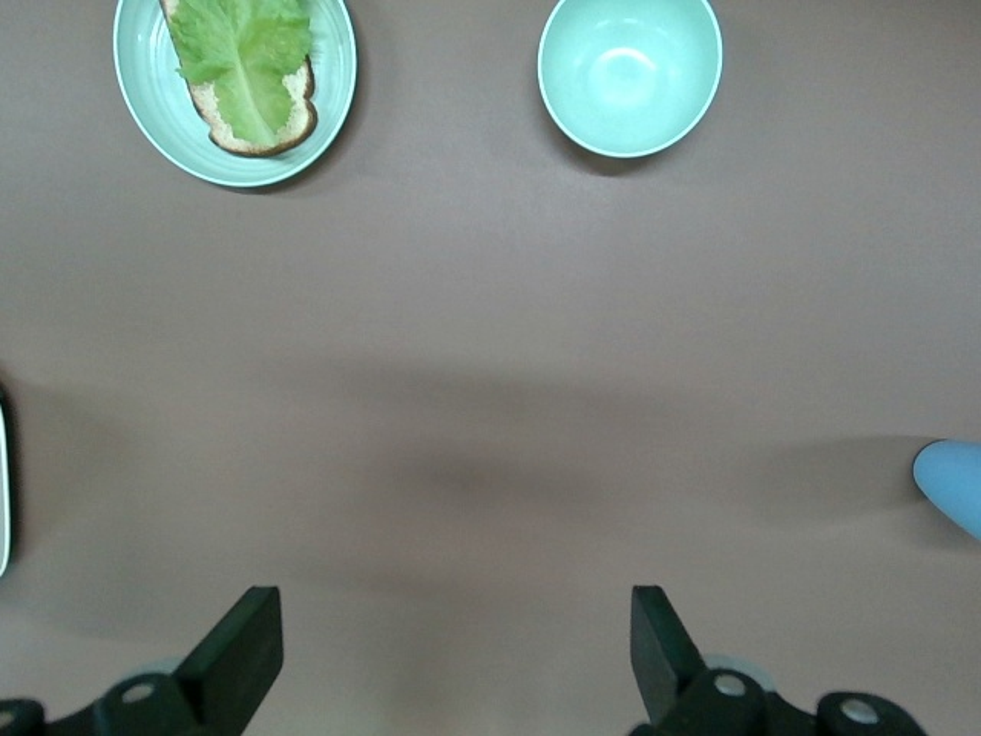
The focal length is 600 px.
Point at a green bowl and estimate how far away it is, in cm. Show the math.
Pixel: (629, 75)
Endpoints: (538, 79), (719, 79)
Size in the image = 719 − 538 = 181 px
Physical size ≈ 13.5 cm
Depth = focal length × physical size / size in the image = 600 × 13.5 / 181 = 44.8 cm
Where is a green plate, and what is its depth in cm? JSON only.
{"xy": [146, 115], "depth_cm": 48.9}
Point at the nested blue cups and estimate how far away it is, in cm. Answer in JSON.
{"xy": [954, 479], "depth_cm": 48.1}
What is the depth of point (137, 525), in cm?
58.7
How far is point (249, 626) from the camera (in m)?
0.131
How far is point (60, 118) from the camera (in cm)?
51.4
